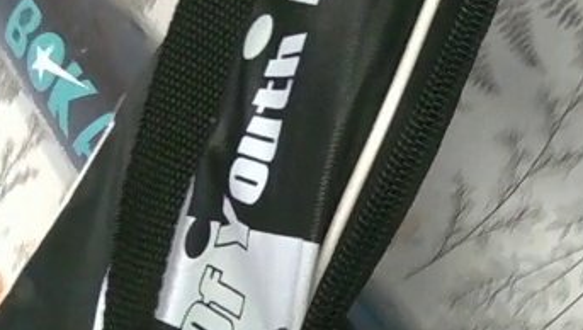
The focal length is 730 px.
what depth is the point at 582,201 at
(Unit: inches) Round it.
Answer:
10 inches
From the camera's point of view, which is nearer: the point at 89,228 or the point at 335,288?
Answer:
the point at 335,288
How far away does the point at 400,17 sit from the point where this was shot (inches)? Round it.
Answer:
6 inches
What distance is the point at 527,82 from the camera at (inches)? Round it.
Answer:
11 inches
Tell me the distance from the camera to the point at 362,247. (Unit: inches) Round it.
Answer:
5 inches
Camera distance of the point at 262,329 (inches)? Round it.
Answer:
6 inches
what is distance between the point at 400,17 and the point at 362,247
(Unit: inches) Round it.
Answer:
2 inches
